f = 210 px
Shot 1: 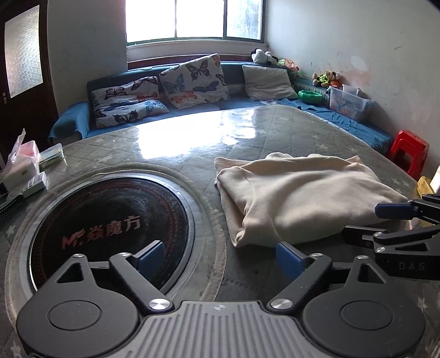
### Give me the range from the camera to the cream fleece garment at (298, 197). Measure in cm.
24 centimetres.

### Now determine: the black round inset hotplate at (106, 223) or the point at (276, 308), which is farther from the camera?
The black round inset hotplate at (106, 223).

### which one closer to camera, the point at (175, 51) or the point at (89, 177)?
The point at (89, 177).

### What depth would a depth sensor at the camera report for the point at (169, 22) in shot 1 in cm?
206 centimetres.

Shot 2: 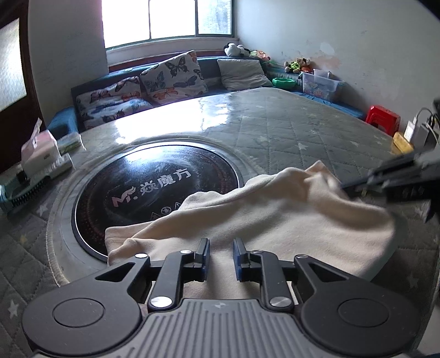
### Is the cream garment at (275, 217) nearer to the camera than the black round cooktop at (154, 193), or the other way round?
The cream garment.

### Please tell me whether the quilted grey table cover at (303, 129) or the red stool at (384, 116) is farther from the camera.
The red stool.

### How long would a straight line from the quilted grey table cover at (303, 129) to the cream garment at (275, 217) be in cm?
29 centimetres.

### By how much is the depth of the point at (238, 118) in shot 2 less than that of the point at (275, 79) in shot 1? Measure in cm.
163 centimetres.

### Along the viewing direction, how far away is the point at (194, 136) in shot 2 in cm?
36 centimetres.

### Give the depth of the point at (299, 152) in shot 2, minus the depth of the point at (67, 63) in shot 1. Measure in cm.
-98 centimetres.

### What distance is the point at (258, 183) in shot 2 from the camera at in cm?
20 centimetres.

